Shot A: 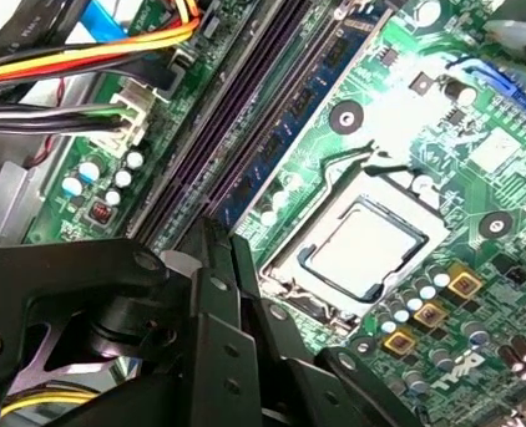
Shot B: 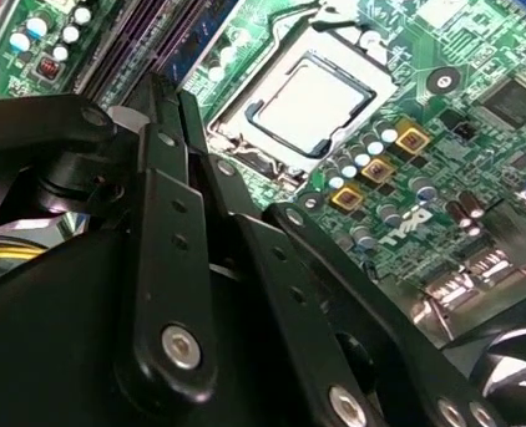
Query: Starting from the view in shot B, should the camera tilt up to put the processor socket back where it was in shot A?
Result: Yes
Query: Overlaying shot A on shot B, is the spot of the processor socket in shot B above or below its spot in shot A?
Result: Above
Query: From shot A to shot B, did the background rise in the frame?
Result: Yes
